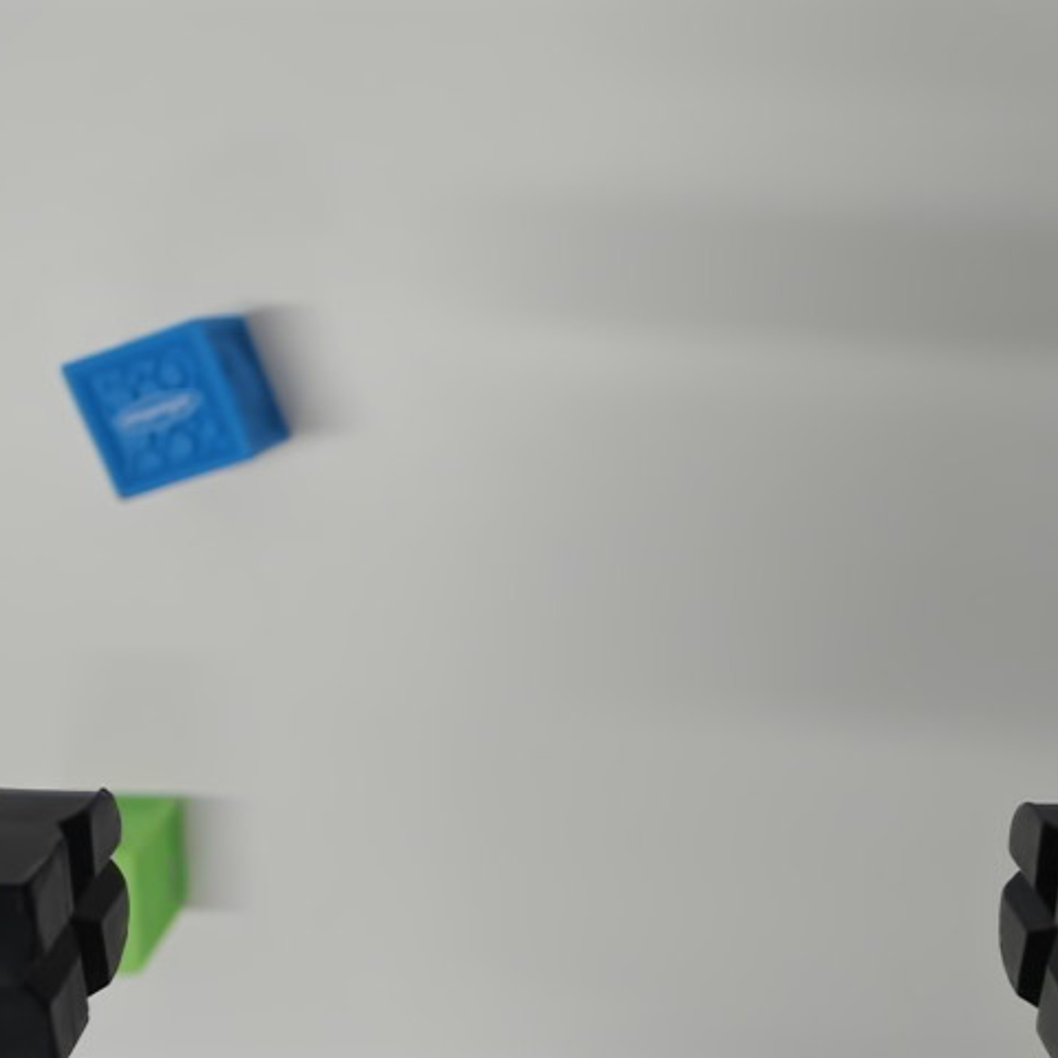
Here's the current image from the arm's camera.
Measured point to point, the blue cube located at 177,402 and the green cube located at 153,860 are 198 millimetres apart.
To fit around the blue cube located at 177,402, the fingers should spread 67 millimetres.
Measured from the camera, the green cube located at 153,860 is 472 millimetres away.
